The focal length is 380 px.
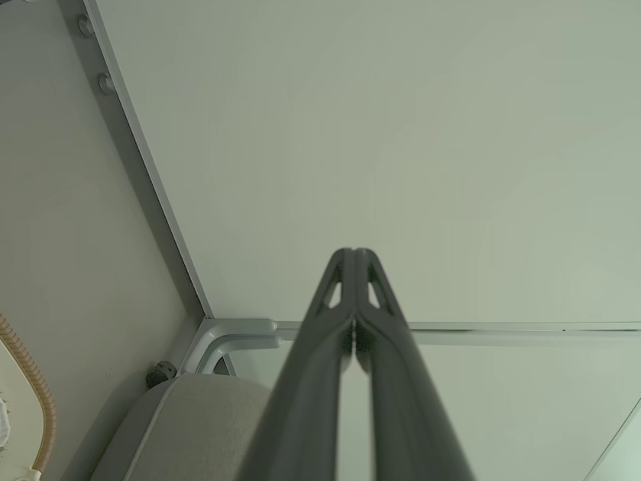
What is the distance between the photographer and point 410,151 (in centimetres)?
63.5

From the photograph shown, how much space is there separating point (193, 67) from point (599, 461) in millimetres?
1487

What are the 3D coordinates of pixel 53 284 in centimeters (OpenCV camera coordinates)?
(-41.2, 6.7, 58.7)

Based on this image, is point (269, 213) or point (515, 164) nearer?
point (515, 164)

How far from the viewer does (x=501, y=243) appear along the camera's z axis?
0.711 metres

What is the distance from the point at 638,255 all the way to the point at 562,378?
38.2 cm

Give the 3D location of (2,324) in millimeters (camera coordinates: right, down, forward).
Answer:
(-304, 80, 361)

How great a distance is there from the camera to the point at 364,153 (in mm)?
649

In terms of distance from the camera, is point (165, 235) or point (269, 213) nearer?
point (269, 213)

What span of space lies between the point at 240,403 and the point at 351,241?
14.61 inches

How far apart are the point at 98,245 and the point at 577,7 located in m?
0.843

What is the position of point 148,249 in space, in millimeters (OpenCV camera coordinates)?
(-368, 19, 819)

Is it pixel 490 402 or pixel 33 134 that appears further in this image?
pixel 490 402

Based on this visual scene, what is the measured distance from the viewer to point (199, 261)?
0.839 m

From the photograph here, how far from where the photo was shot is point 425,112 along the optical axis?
59.4 cm

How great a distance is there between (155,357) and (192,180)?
1.334 ft

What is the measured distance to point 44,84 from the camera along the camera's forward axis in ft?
1.879

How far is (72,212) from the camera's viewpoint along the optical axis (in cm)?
62.3

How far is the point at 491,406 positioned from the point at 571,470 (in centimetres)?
44.7

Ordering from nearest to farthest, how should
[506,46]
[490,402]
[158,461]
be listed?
[506,46] → [158,461] → [490,402]

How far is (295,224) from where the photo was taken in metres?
0.751

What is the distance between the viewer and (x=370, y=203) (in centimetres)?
70.4

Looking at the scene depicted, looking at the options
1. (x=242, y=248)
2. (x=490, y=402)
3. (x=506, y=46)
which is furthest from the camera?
(x=490, y=402)
